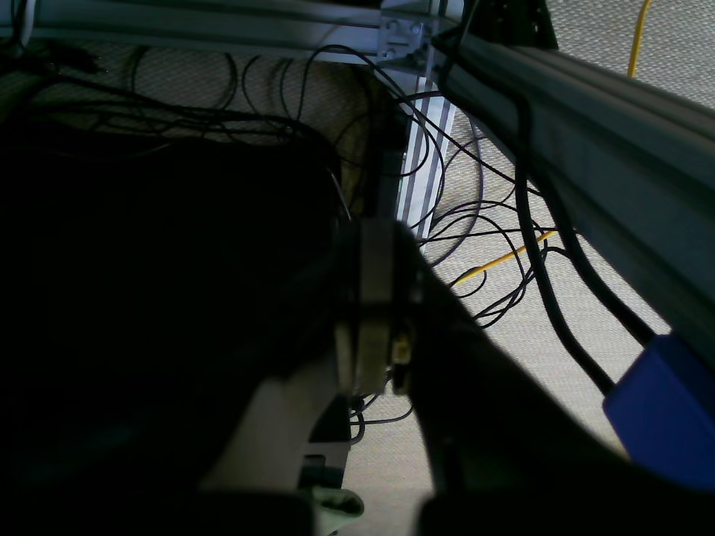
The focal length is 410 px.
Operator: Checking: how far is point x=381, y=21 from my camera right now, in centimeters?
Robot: 45.3 cm, roughly.
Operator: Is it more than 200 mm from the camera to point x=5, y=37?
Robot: Yes.
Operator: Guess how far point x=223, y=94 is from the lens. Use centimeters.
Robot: That's 52.5 cm.
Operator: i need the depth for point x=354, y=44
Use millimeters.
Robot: Somewhere near 471 mm.
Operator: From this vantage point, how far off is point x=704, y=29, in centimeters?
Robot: It's 53.0 cm away.
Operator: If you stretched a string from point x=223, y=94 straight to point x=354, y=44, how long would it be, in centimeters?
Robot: Looks like 18.0 cm.
